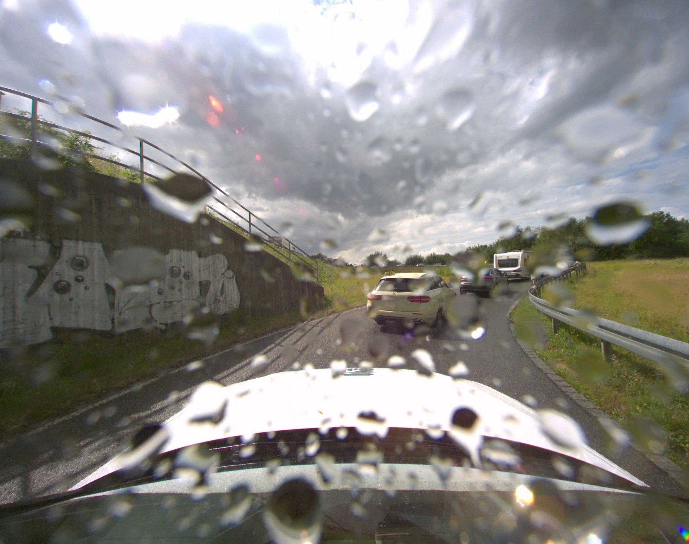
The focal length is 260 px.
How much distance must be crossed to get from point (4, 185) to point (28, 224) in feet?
2.07

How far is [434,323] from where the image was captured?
5957 mm

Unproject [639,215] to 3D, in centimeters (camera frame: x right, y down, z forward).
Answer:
(6222, -1163, 5519)

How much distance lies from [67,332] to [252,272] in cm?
499

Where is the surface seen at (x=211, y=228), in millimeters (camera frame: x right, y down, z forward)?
(-4248, -1295, 7974)

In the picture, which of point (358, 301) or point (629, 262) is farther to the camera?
point (629, 262)

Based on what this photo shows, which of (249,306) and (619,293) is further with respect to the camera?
(619,293)

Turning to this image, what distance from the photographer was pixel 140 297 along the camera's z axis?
19.5 feet

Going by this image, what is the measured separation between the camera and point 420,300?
5.91 metres

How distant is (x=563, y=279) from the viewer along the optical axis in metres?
20.2

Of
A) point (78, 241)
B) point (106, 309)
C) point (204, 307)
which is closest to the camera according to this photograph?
point (78, 241)

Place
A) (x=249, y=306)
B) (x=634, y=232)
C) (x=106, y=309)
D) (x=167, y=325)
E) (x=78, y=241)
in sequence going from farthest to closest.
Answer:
(x=634, y=232), (x=249, y=306), (x=167, y=325), (x=106, y=309), (x=78, y=241)

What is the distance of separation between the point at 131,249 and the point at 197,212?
84.1 inches

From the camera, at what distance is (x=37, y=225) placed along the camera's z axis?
4.44 m

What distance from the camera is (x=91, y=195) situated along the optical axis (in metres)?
5.26

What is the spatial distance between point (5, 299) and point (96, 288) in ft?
3.94

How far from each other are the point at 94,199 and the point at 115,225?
0.58 metres

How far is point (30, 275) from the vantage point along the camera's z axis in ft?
14.2

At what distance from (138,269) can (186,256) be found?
1.27 m

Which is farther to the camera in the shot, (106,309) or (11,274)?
(106,309)

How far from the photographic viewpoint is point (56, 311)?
462 cm

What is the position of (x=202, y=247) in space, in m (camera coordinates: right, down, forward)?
(-4.33, -0.65, 7.58)

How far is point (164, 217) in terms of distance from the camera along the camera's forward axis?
6648 mm
